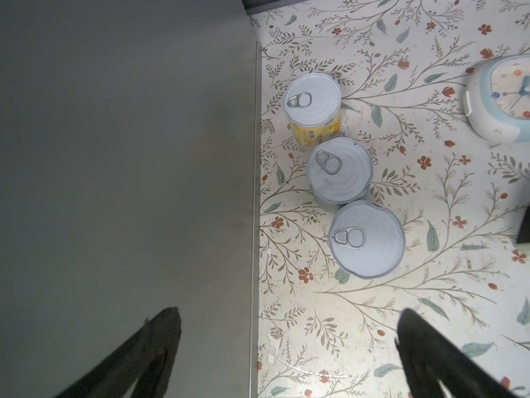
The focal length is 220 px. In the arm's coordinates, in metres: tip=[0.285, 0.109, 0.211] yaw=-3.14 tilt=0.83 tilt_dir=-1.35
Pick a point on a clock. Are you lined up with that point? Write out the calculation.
Clock: at (522, 93)
Where the gripper would land, going straight down: (323, 291)
Offset right in the image ≈ 0.243 m
Offset up in the image ≈ 0.205 m
Image right, in the arm's axes = (cos(yaw), sin(yaw)) = (cos(-3.14), sin(-3.14)) = (-1.000, -0.002)
Image up, in the arm's axes = (-sin(yaw), cos(yaw)) = (0.002, -1.000)
Move = offset right × image right + offset up × image up = 0.243 × (-1.000, -0.002) + 0.205 × (0.002, -1.000) = (-0.243, -0.205) m
New position = tip + move = (0.285, 0.109) + (-0.243, -0.205) = (0.042, -0.096) m
Distance to move = √((-0.243)² + (-0.205)²) = 0.318 m
Lined up (within 0.02 m)? 0.318 ≥ 0.02, so no
